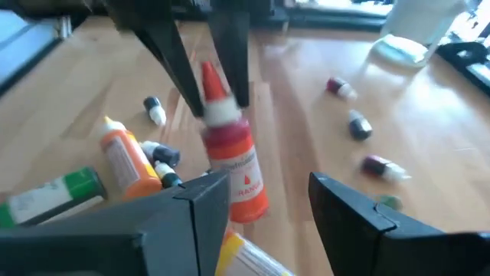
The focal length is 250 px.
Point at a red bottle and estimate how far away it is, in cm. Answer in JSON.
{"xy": [227, 133], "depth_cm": 15.5}
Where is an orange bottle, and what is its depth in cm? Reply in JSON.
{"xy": [138, 181], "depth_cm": 21.4}
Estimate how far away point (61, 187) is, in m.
0.205
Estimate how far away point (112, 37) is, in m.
0.454
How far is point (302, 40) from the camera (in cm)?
50.7
